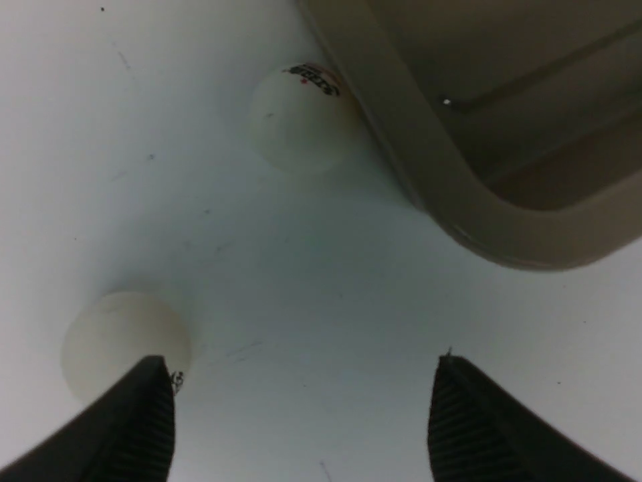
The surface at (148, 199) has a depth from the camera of 9.1 inches.
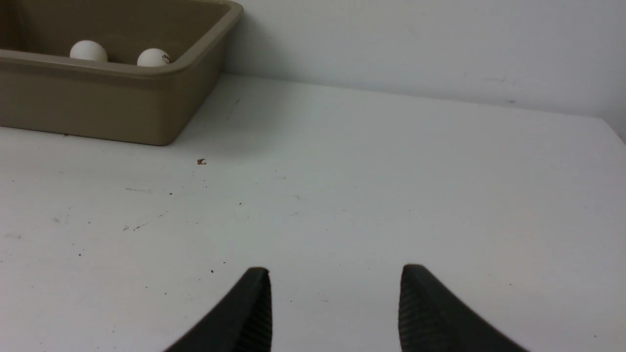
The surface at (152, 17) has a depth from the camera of 21.2 inches.
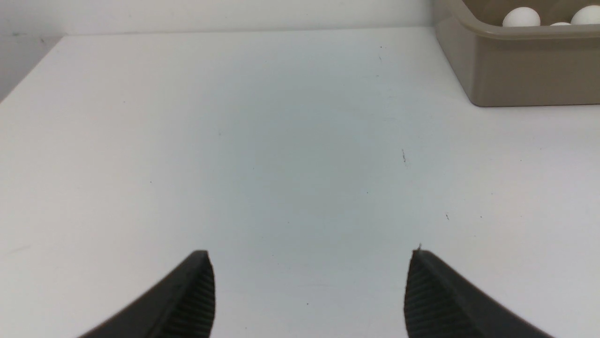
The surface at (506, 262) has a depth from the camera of 11.2 inches.
